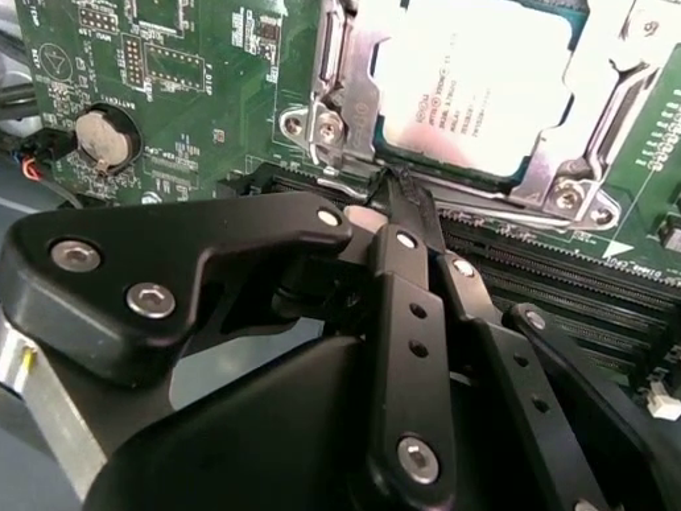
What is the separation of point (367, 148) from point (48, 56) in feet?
0.375

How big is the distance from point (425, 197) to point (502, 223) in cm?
2.8

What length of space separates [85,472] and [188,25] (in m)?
0.128

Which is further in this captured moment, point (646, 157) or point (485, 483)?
point (646, 157)

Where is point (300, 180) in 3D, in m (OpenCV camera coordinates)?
(-0.013, -0.024, 0.168)

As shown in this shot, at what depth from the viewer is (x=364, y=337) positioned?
0.095 m

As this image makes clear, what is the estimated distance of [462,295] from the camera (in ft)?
0.384

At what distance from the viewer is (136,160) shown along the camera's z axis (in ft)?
0.624

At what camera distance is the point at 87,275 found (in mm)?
73

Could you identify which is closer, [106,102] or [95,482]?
[95,482]

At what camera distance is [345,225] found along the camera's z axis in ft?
0.382

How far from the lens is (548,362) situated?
11.3 centimetres

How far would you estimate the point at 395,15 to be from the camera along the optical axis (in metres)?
0.126

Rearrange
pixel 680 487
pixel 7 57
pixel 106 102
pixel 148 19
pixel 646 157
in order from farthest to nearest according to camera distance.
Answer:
pixel 7 57
pixel 106 102
pixel 148 19
pixel 646 157
pixel 680 487

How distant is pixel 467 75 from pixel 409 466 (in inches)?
3.87

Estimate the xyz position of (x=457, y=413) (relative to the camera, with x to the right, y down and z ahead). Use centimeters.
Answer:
(2.0, 2.7, 8.9)

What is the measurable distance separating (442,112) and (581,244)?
6.1 cm

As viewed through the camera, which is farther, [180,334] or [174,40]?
[174,40]

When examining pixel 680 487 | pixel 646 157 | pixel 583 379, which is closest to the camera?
pixel 680 487

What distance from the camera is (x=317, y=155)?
16.0 centimetres

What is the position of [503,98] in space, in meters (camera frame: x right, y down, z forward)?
(0.041, -0.040, 0.129)

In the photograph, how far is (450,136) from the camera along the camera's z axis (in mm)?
139

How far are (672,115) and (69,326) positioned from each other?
0.139 m
